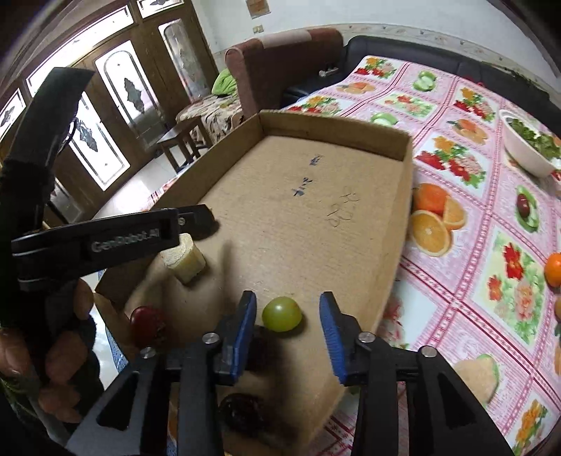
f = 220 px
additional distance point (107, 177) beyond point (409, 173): 75.9 in
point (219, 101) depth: 71.4 in
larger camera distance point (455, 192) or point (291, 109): Point (291, 109)
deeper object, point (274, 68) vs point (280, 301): Point (274, 68)
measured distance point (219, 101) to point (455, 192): 91.3 in
